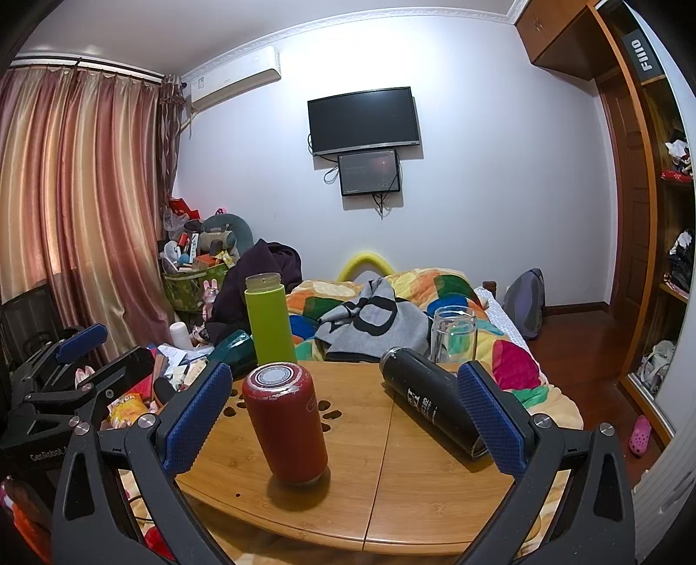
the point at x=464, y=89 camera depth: 4 feet
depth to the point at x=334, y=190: 6 feet
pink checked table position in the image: No pink checked table in view
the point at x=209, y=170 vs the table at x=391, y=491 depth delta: 6 feet
